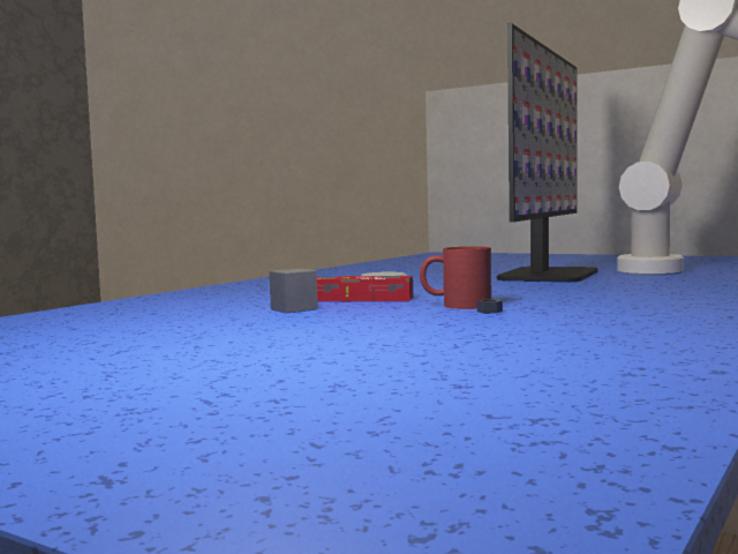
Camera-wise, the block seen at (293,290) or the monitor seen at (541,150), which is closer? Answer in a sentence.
From the camera's viewpoint, the closer of the block seen at (293,290) and the monitor seen at (541,150) is the block.
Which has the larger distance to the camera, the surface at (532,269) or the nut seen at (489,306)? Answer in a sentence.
Given the surface at (532,269) and the nut seen at (489,306), the farther one from the lens is the surface at (532,269).
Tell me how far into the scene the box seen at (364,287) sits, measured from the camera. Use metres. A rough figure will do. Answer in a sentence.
The image puts the box seen at (364,287) at a depth of 1.3m.
